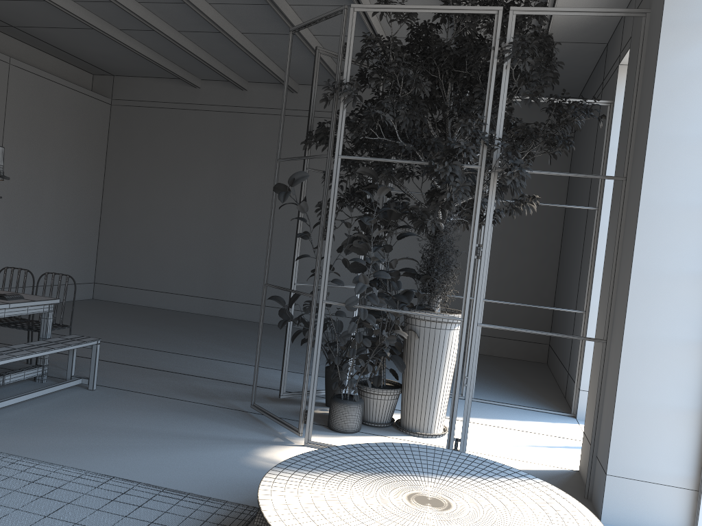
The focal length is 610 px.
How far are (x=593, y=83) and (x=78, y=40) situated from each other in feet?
25.4

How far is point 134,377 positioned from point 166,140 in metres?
6.38

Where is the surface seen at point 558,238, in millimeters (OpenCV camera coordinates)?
(3360, -394, 9849)

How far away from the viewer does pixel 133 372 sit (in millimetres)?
6409

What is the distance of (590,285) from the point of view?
6.52 metres

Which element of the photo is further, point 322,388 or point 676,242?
point 322,388

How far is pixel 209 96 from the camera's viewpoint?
36.8 ft

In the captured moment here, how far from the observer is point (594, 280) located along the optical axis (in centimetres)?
643

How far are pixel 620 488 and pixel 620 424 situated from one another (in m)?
0.40

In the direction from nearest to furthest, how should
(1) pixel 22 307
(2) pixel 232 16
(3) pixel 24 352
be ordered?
(3) pixel 24 352 < (1) pixel 22 307 < (2) pixel 232 16

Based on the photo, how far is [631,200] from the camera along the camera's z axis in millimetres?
4050

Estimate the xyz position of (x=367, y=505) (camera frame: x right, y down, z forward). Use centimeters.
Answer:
(8, 115, 289)

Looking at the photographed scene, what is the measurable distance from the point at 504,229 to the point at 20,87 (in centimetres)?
801

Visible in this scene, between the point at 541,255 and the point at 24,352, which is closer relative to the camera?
the point at 24,352

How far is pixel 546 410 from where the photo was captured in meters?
6.63

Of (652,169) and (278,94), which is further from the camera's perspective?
(278,94)

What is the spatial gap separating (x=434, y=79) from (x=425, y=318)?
6.61 feet

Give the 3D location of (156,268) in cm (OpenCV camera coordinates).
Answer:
(-367, 11, 1149)

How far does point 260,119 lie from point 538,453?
7.89 meters

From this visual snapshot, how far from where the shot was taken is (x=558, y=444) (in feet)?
18.0

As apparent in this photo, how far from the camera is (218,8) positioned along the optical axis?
7.54 m

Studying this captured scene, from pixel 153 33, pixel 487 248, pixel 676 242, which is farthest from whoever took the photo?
pixel 153 33

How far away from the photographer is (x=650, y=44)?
4.03 m
